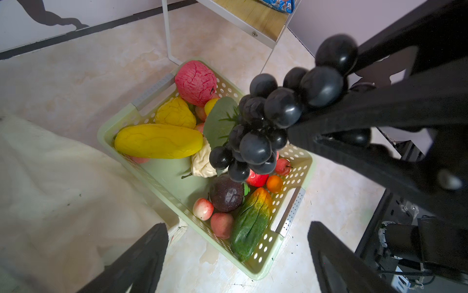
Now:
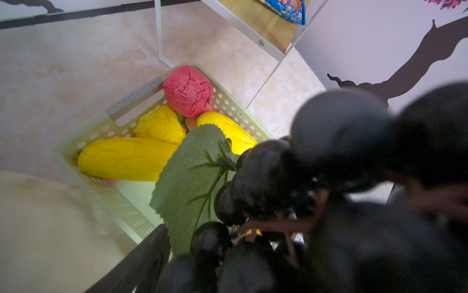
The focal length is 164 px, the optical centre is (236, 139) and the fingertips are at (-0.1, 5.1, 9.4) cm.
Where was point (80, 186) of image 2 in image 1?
[120, 160]
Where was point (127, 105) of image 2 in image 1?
[147, 98]
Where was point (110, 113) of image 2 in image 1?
[135, 104]
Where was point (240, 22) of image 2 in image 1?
[235, 18]
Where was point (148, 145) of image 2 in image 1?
[166, 128]
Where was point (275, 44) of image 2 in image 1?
[266, 33]
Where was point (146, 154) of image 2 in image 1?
[165, 135]
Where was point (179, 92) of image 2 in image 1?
[188, 83]
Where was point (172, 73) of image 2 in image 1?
[181, 68]
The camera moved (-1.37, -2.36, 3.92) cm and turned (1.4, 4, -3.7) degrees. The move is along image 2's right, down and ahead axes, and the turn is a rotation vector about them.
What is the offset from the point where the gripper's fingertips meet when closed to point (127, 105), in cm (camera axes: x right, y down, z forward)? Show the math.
Same point in image 1: (147, 98)
Lens distortion: small, but non-square pixels can throw off triangulation
Depth by eye ≈ 20.9 cm
Right of the camera ≈ -14.0 cm
Down from the camera ≈ -4.0 cm
From the fingertips = (right, down, depth) - fingertips = (-14.0, -4.0, 20.9) - (-0.1, 5.1, 9.4) = (-13.9, -9.1, 11.5) cm
Between the fingers? no
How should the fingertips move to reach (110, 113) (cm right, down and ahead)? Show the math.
Same point in image 1: (135, 104)
Lens distortion: small, but non-square pixels can throw off triangulation
Depth by eye ≈ 19.9 cm
Right of the camera ≈ -15.4 cm
Down from the camera ≈ -3.0 cm
From the fingertips = (right, down, depth) - fingertips = (-15.4, -3.0, 19.9) - (-0.1, 5.1, 9.4) = (-15.3, -8.1, 10.5) cm
Between the fingers? no
